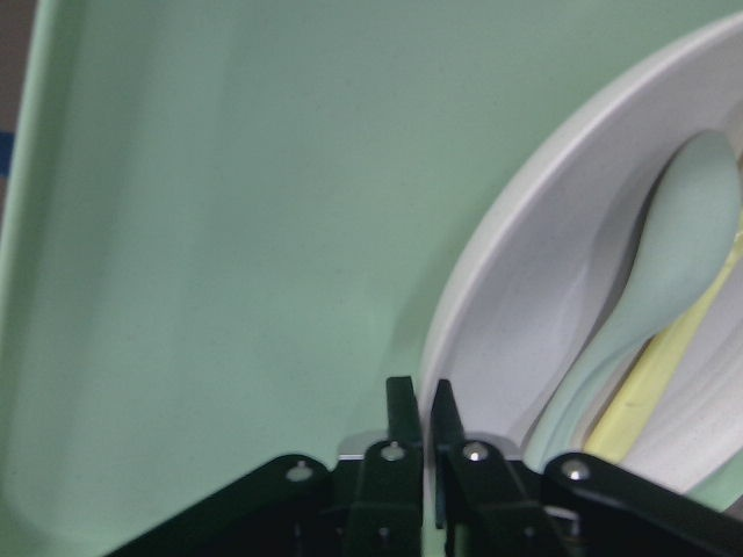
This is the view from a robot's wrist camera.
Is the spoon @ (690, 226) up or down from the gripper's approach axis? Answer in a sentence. In gripper coordinates, pointing straight at the spoon @ (690, 226) requires the gripper to move up.
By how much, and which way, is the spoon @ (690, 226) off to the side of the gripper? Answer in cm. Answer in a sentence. The sideways correction needed to align the end effector with the spoon @ (690, 226) is 8.7 cm right.
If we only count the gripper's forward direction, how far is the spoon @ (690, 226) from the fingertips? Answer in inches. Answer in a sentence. The forward offset of the spoon @ (690, 226) from the gripper's fingertips along the tool axis is 1.0 in.
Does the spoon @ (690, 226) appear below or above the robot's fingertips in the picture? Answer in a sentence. In the picture, the spoon @ (690, 226) is above the robot's fingertips.
